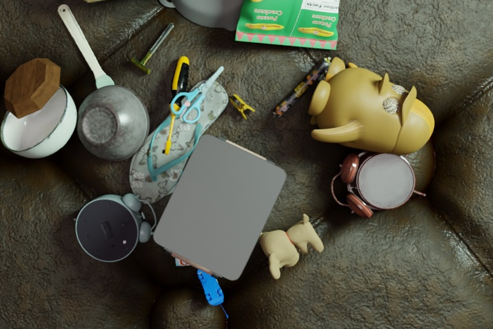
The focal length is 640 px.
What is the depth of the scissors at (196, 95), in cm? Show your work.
Edges: (220, 66), (191, 124)
True size parallel to the image plane ≈ 12.0 cm
Size in the image = √((220 − 191)² + (124 − 66)²) = 65 px
Depth = focal length × true size / size in the image = 640 × 12.0 / 65 = 118.2 cm
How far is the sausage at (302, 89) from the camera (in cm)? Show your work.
Edges: (331, 58), (275, 115)
True size parallel to the image plane ≈ 15.0 cm
Size in the image = √((331 − 275)² + (115 − 58)²) = 80 px
Depth = focal length × true size / size in the image = 640 × 15.0 / 80 = 120.0 cm
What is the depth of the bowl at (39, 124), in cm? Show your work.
Edges: (2, 144), (76, 109)
True size parallel to the image plane ≈ 15.3 cm
Size in the image = √((76 − 2)² + (144 − 109)²) = 82 px
Depth = focal length × true size / size in the image = 640 × 15.3 / 82 = 119.4 cm
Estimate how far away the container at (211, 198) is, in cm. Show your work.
Edges: (247, 149), (193, 265)
True size parallel to the image plane ≈ 22.6 cm
Size in the image = √((247 − 193)² + (265 − 149)²) = 128 px
Depth = focal length × true size / size in the image = 640 × 22.6 / 128 = 113.0 cm
